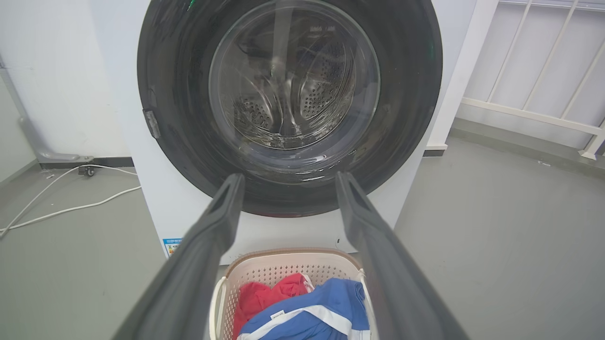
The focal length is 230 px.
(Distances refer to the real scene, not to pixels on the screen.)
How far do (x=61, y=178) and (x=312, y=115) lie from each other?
3.807ft

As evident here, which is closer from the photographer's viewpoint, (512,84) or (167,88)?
(167,88)

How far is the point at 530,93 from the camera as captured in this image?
1420 mm

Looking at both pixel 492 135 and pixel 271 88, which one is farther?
pixel 492 135

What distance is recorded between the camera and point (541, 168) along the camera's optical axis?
4.037 feet

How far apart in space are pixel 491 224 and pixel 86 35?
162.0 cm

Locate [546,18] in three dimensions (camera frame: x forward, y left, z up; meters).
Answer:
(1.241, -1.434, 0.854)

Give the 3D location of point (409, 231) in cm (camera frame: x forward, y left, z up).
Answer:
(81.1, -38.2, -23.7)

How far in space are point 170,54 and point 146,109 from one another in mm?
92

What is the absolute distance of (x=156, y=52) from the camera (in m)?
0.322

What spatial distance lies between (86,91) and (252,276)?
95.9cm

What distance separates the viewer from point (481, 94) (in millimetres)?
1599

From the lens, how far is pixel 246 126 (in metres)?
0.465

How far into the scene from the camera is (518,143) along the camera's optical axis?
4.646ft

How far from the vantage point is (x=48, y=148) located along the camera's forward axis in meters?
0.941

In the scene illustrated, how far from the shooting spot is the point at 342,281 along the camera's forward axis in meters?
0.490

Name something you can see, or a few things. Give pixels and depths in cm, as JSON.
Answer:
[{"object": "door", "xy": [406, 94], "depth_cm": 40.2}]

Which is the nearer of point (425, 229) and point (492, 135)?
point (425, 229)
